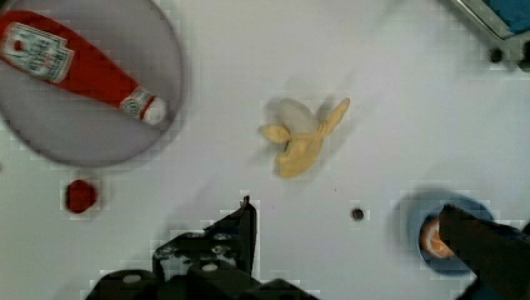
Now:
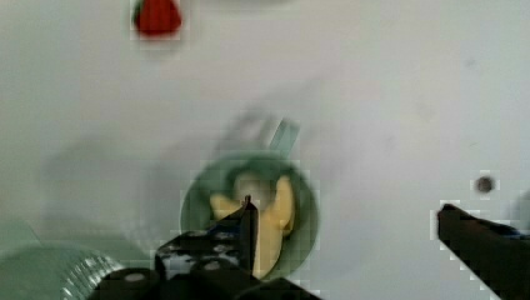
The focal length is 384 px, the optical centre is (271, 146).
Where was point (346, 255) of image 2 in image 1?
[447, 107]
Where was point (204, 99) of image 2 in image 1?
[308, 41]
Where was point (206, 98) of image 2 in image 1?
[309, 39]
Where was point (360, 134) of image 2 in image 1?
[424, 24]
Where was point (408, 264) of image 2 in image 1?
[489, 97]
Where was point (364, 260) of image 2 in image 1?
[460, 106]
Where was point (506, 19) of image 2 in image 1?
out of view
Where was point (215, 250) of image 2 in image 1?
on the gripper
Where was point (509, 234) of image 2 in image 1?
on the gripper
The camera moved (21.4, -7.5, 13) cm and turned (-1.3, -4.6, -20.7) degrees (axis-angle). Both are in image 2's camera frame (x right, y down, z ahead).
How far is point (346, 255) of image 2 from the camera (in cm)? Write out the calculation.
In image 1: (447, 107)
Lens distortion: small
Without the rotation = (447, 107) rotated by (1.3, 4.6, 20.7) degrees = (490, 170)
Disparity in x = 490 - 346 = 144 px
Pixels from centre = 490 - 271 = 219 px
Depth = (focal length * move right - pixels from centre * move ahead) / disparity = (384 * 21.4 - 219 * 13) / 144 = (8217.6 - 2847) / 144 = 5370.6 / 144 = 37.3 cm
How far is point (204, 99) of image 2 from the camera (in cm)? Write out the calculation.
In image 1: (308, 41)
Lens distortion: small
Without the rotation = (308, 41) rotated by (1.3, 4.6, 20.7) degrees = (376, 56)
Disparity in x = 376 - 204 = 172 px
Pixels from centre = 376 - 271 = 105 px
Depth = (focal length * move right - pixels from centre * move ahead) / disparity = (384 * 21.4 - 105 * 13) / 172 = (8217.6 - 1365) / 172 = 6852.6 / 172 = 39.8 cm
